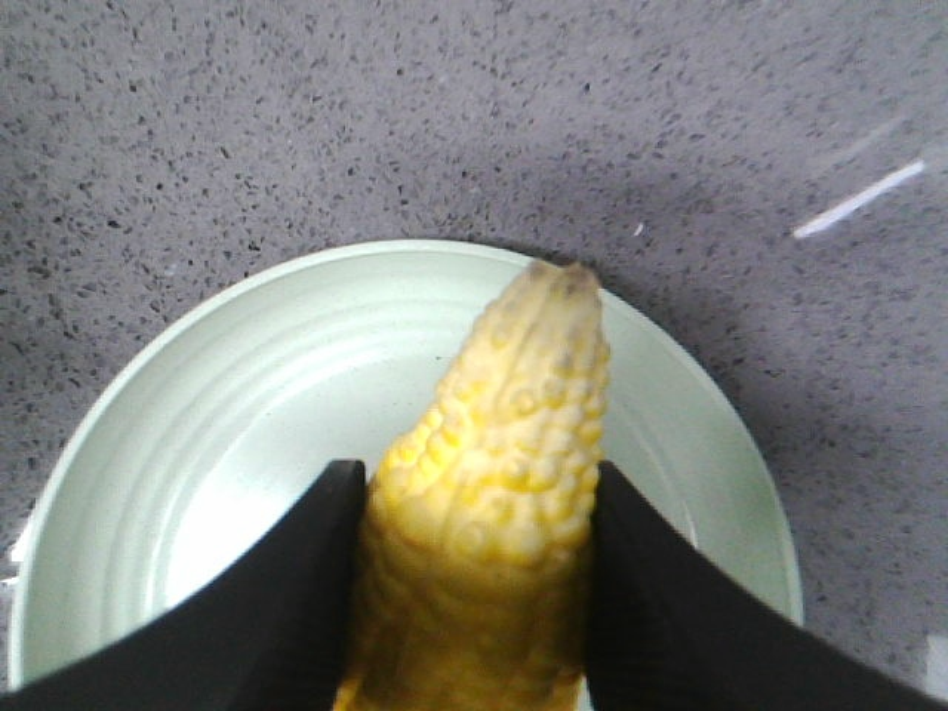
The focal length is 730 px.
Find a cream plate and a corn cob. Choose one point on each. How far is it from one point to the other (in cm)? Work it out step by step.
Cream plate: pixel (307, 363), depth ~ 21.6 cm
Corn cob: pixel (471, 563), depth ~ 9.7 cm
Gap in the image plane ~ 5.3 cm
Depth gap = 21.6 - 9.7 = 11.9 cm
Straight-line distance = sqrt(gap in the image plane**2 + depth gap**2) = sqrt(5.3**2 + 11.9**2) = 13.0 cm
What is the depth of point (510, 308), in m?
0.107
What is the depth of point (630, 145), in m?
0.246
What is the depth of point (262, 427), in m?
0.215
